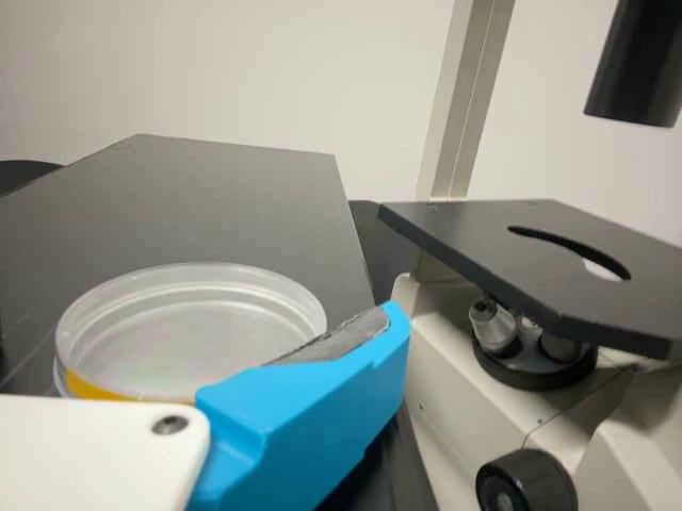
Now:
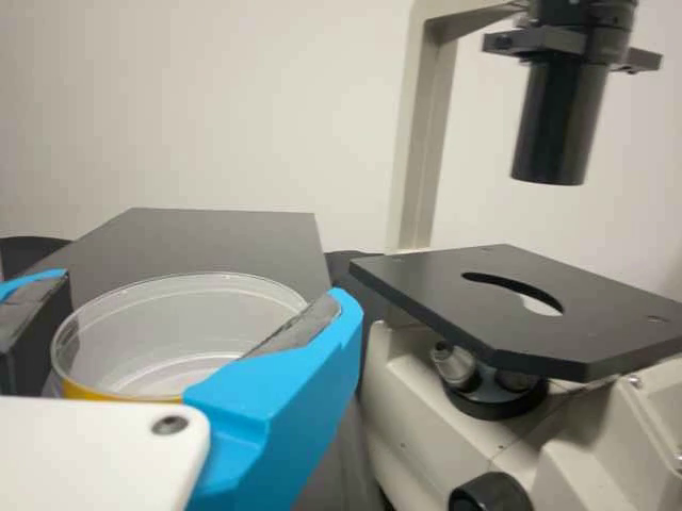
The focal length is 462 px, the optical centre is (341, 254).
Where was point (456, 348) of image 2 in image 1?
[500, 310]
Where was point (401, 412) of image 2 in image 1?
[422, 373]
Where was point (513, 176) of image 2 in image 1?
[588, 112]
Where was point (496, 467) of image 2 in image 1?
[533, 443]
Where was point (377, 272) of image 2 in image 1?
[413, 218]
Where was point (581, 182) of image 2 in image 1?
[672, 124]
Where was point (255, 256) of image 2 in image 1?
[271, 193]
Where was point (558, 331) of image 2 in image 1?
[628, 300]
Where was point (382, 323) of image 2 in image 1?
[408, 276]
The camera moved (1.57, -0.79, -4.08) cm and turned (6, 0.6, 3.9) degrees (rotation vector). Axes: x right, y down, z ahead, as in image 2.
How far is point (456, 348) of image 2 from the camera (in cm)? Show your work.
In image 1: (500, 310)
Lens distortion: small
With the camera's turn undone = (500, 310) rotated by (-6, -0.6, -3.9) degrees = (502, 349)
Shift in x = 502 - 456 = 46 px
Pixels from centre = 502 - 341 = 161 px
Depth = (focal length * move right - pixels from centre * move ahead) / shift = (462 * 1.57 - 161 * (-4.08)) / 46 = (725.34 - (-656.88)) / 46 = 1382.22 / 46 = 30.0 cm
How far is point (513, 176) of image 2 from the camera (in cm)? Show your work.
In image 1: (588, 112)
Lens distortion: small
With the camera's turn undone = (588, 112) rotated by (-6, -0.6, -3.9) degrees = (567, 148)
Shift in x = 567 - 513 = 54 px
Pixels from centre = 567 - 341 = 226 px
Depth = (focal length * move right - pixels from centre * move ahead) / shift = (462 * 1.57 - 226 * (-4.08)) / 54 = (725.34 - (-922.08)) / 54 = 1647.42 / 54 = 30.5 cm
